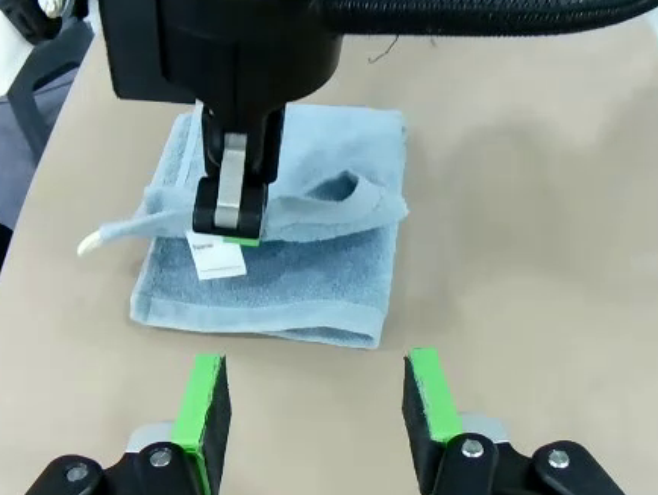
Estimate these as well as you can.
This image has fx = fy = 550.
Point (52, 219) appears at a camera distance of 0.39m.
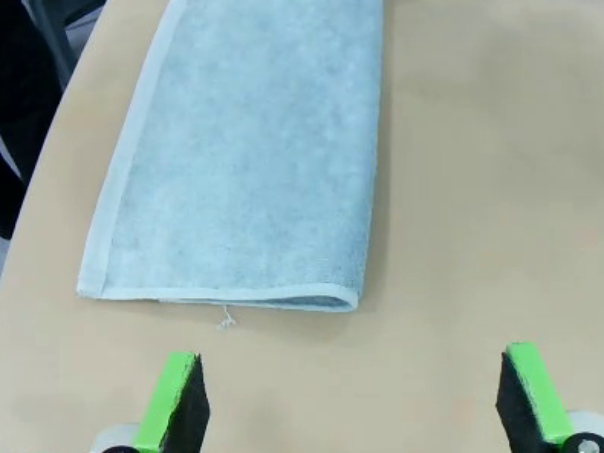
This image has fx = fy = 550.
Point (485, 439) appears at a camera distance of 0.31m.
